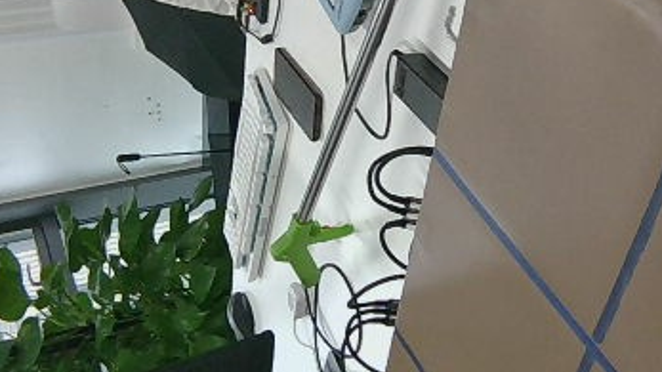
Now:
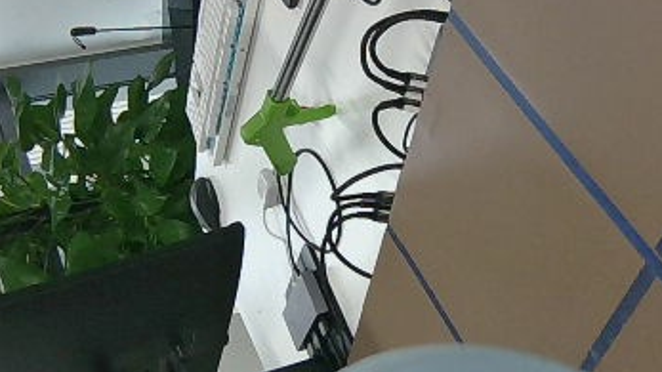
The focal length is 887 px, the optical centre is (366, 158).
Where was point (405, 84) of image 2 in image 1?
[406, 207]
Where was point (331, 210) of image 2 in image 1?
[348, 317]
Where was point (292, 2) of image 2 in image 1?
[314, 136]
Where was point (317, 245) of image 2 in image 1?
[339, 349]
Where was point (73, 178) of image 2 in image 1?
[117, 297]
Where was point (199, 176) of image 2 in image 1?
[235, 291]
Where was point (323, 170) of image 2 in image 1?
[344, 282]
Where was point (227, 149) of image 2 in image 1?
[261, 266]
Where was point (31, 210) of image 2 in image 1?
[77, 329]
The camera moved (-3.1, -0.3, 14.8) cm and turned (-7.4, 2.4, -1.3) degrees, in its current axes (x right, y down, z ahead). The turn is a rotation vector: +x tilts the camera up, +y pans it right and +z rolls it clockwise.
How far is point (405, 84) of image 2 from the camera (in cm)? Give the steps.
Match in image 1: (406, 207)
Lens distortion: small
With the camera's turn undone = (406, 207) rotated by (7.4, -2.4, 1.3) degrees = (369, 93)
Parallax in x = 369 - 405 = -36 px
Pixels from centre = 369 - 366 = 3 px
Depth = (focal length * move right - pixels from centre * move ahead) / parallax = (887 * (-3.1) - 3 * 14.8) / (-36) = (-2749.7 - 44.4) / (-36) = -2794.1 / (-36) = 77.6 cm
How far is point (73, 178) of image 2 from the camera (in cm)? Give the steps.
Match in image 1: (117, 297)
Lens distortion: small
With the camera's turn undone = (117, 297) rotated by (7.4, -2.4, 1.3) degrees = (78, 176)
Parallax in x = 78 - 73 = 5 px, too small to triangulate
Depth: about 296.9 cm
